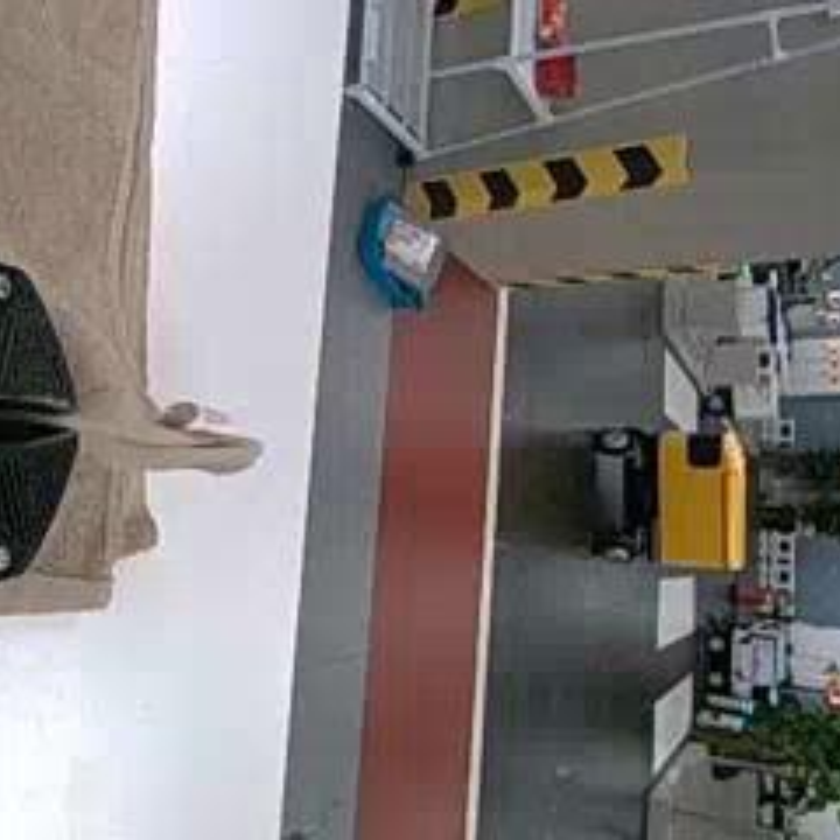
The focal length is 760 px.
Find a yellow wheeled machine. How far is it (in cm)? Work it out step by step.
Position in the image: (670, 474)
Endpoints: (672, 432), (672, 565)
Size in pixels = 565 − 432 = 133 px
Real size ≈ 70.4 cm
Distance from the camera = focal length × real size / size in pixels = 760 × 70.4 / 133 = 402.3 cm
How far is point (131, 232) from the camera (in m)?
0.336
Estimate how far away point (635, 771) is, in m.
5.031
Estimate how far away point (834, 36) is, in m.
1.759
